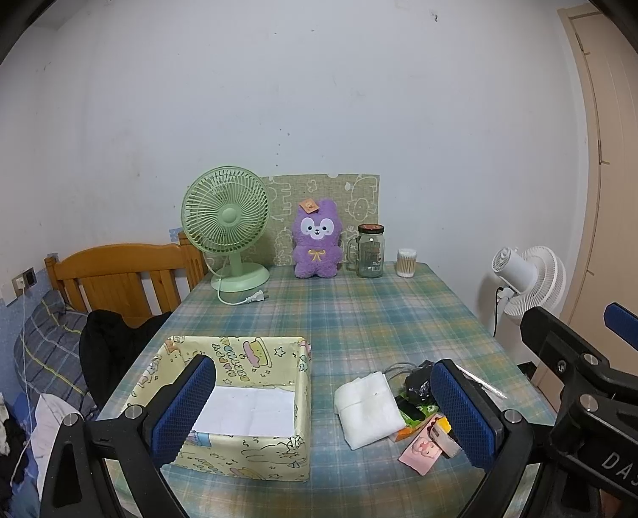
Prompt: From the camera's viewpoint, is the spot at (342, 328) closer in than the spot at (263, 178)? Yes or no?
Response: yes

Prompt: From this vantage point, how far off is the spot at (518, 295)? In cm, please.
Response: 68.1 cm

Prompt: Give me the range from the camera to the spot at (247, 494). In cm, please.
Response: 18.5 cm

Prompt: What's the depth of the spot at (236, 447) in this frame? In cm, please.
Response: 17.1 cm

